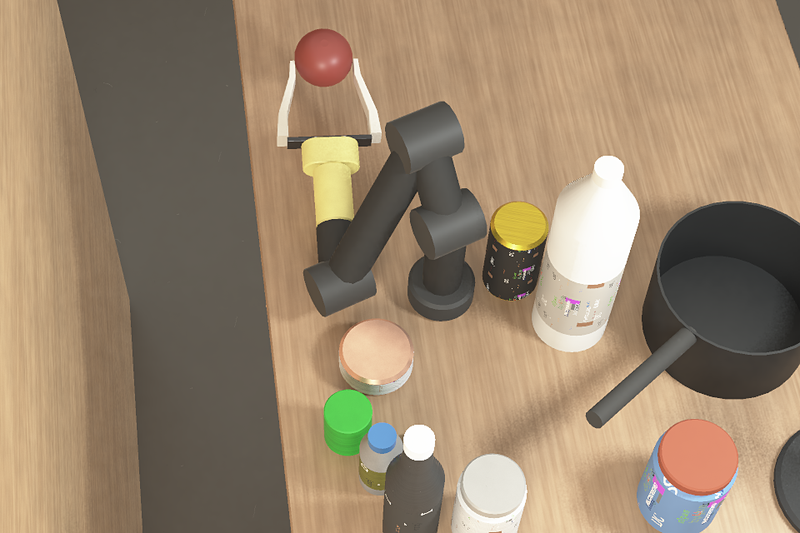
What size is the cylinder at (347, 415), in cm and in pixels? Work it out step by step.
True size: about 7.4 cm
Edge pixels: (347, 390), (347, 455)
Apparent size = 455 - 390 = 65 px
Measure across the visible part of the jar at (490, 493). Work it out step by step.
True size: about 7.2 cm
Edge pixels: (456, 493), (526, 493)
Apparent size = 526 - 456 = 70 px
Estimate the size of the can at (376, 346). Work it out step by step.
True size: about 8.9 cm
Edge pixels: (376, 318), (376, 395)
Apparent size = 395 - 318 = 77 px
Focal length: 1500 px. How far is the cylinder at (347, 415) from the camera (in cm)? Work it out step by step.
Depth = focal length * true size / apparent size = 1500 * 7.4 / 65 = 170.8 cm
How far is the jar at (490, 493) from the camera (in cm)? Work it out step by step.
Depth = focal length * true size / apparent size = 1500 * 7.2 / 70 = 154.3 cm
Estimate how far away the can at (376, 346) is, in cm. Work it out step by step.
Depth = focal length * true size / apparent size = 1500 * 8.9 / 77 = 173.4 cm
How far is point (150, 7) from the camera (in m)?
3.18
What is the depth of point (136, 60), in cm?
310.8
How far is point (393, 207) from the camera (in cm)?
163.2
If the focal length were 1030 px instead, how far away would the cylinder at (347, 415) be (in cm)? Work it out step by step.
Depth = focal length * true size / apparent size = 1030 * 7.4 / 65 = 117.3 cm
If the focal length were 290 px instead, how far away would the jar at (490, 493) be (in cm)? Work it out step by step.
Depth = focal length * true size / apparent size = 290 * 7.2 / 70 = 29.8 cm
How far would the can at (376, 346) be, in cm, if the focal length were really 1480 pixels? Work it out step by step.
Depth = focal length * true size / apparent size = 1480 * 8.9 / 77 = 171.1 cm
